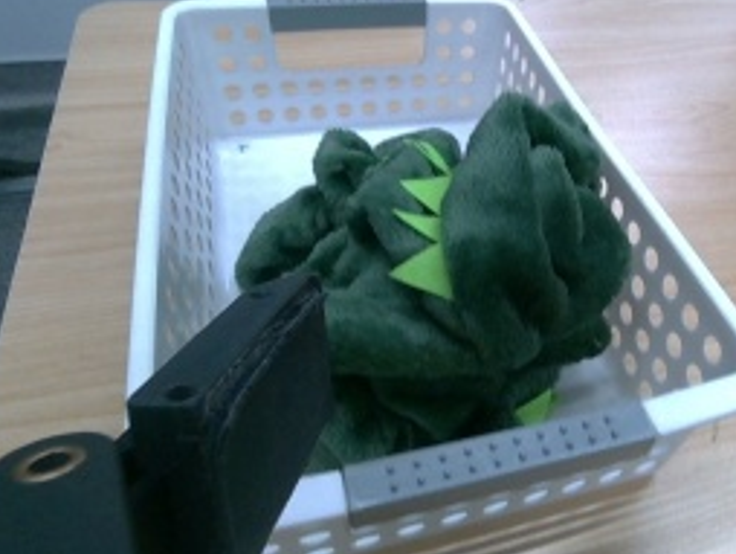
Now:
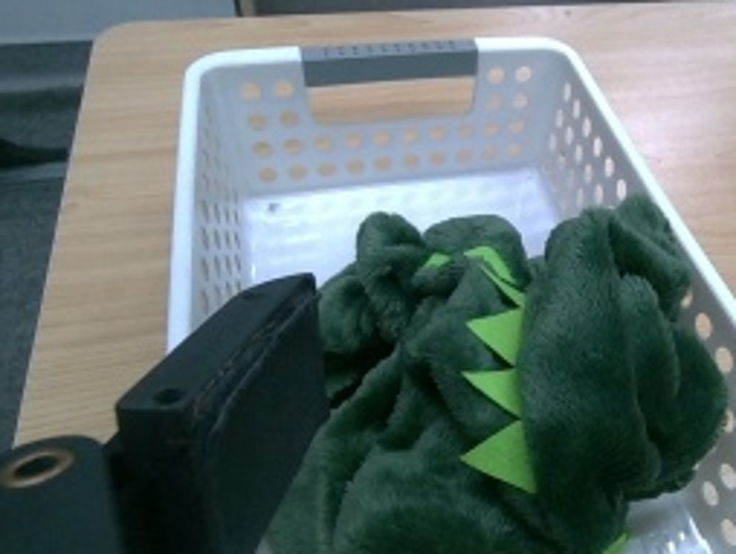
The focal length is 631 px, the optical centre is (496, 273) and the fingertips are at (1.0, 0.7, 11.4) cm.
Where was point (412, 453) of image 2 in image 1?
[352, 286]
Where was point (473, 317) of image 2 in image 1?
[407, 178]
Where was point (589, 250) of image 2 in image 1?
[503, 117]
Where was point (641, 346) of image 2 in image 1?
[547, 192]
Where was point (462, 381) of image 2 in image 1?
[392, 217]
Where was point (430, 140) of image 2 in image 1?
[386, 88]
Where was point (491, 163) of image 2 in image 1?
[443, 113]
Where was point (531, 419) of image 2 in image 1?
[447, 238]
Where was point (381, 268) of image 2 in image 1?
[333, 166]
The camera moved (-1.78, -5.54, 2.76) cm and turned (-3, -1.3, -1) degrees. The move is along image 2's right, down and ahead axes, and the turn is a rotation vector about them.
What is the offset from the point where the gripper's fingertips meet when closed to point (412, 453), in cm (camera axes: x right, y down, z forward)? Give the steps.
Match in image 1: (352, 286)
Lens distortion: small
With the camera's turn undone = (352, 286) rotated by (3, 1.3, 1) degrees = (367, 251)
Parallax in y = 251 - 453 = -202 px
Pixels from centre = 251 - 273 = -22 px
Depth = (focal length × move down - pixels from centre × move ahead) / parallax = (631 × (-5.54) - (-22) × 2.76) / (-202) = (-3495.74 - (-60.72)) / (-202) = -3435.02 / (-202) = 17.0 cm
Right of the camera = (x - centre x) × depth / focal length = (412 - 496) × 17.0 / 631 = -2.3 cm
Down from the camera = (y - centre y) × depth / focal length = (453 - 273) × 17.0 / 631 = 4.8 cm
From the fingertips = (right, down, depth) - fingertips = (-2.3, 4.8, 17.0) - (1.0, 0.7, 11.4) = (-3.3, 4.1, 5.6) cm
Is that point where the fingertips would close? no
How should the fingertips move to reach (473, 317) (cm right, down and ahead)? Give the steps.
Match in image 1: (407, 178)
Lens distortion: small
With the camera's turn undone = (407, 178) rotated by (3, 1.3, 1) degrees = (423, 143)
Parallax in y = 143 - 317 = -174 px
Pixels from centre = 143 - 273 = -130 px
Depth = (focal length × move down - pixels from centre × move ahead) / parallax = (631 × (-5.54) - (-130) × 2.76) / (-174) = (-3495.74 - (-358.8)) / (-174) = -3136.94 / (-174) = 18.0 cm
Right of the camera = (x - centre x) × depth / focal length = (473 - 496) × 18.0 / 631 = -0.7 cm
Down from the camera = (y - centre y) × depth / focal length = (317 - 273) × 18.0 / 631 = 1.3 cm
From the fingertips = (right, down, depth) - fingertips = (-0.7, 1.3, 18.0) - (1.0, 0.7, 11.4) = (-1.7, 0.6, 6.6) cm
Is that point where the fingertips would close? no
